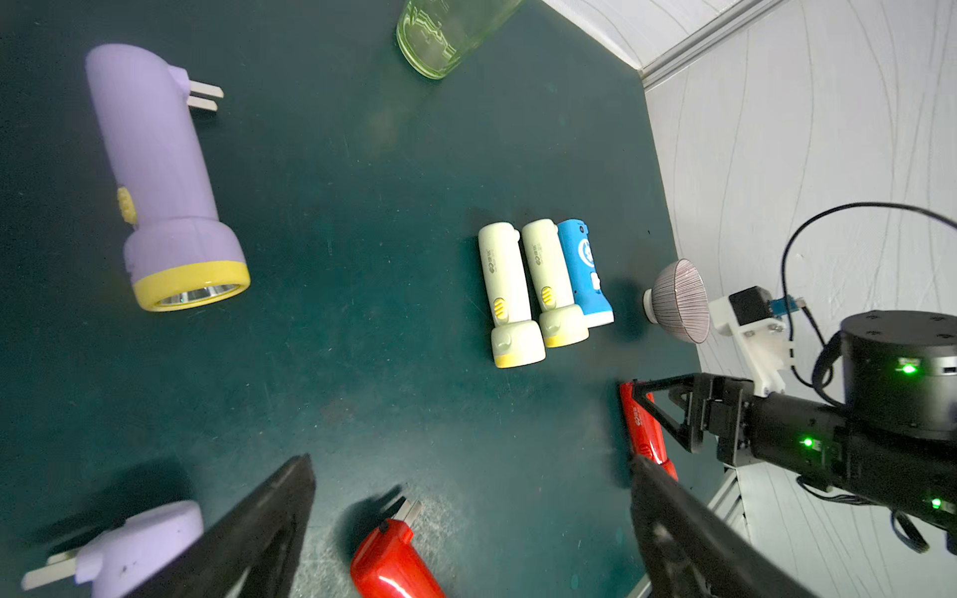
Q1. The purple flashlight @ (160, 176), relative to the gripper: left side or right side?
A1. left

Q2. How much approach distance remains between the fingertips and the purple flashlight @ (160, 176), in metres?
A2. 0.103 m

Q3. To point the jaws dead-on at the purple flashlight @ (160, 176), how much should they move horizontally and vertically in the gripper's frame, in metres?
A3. left by 0.150 m, up by 0.061 m

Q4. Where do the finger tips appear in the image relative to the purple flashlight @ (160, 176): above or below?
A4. below

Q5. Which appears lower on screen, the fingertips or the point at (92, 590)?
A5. the point at (92, 590)

